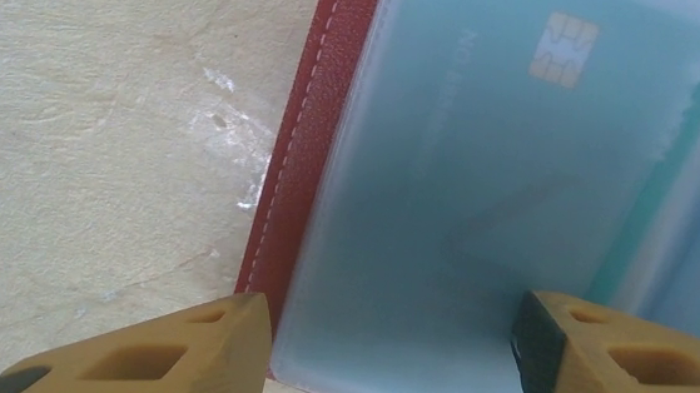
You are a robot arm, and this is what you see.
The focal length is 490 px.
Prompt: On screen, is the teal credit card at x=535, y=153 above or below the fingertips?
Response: The teal credit card at x=535, y=153 appears above the fingertips in the picture.

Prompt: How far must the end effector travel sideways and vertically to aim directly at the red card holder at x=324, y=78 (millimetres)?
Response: Move the gripper 14 millimeters to the left and 41 millimeters up.

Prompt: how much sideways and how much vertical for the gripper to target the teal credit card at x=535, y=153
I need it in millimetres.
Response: Shift 23 millimeters to the right and 32 millimeters up.

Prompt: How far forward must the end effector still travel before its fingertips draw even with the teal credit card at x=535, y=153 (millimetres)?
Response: 6 millimeters.

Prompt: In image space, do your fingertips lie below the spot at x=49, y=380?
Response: No.

